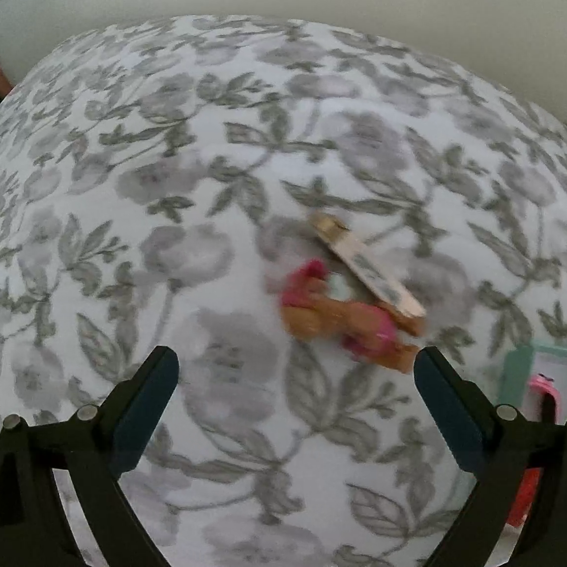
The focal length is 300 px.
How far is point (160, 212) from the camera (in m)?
0.203
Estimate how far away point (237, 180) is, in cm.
20.9
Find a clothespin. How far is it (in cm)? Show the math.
Pixel: (369, 272)
Edge pixels: (316, 214), (417, 320)
Size in pixels = √((417 - 316)² + (320 - 214)²) = 146 px
Actual size ≈ 8.4 cm
Distance = focal length × actual size / size in pixels = 300 × 8.4 / 146 = 17.3 cm
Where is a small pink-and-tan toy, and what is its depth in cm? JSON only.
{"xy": [335, 320], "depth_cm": 14.2}
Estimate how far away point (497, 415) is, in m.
0.063
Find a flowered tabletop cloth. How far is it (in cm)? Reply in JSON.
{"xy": [98, 223], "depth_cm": 20.3}
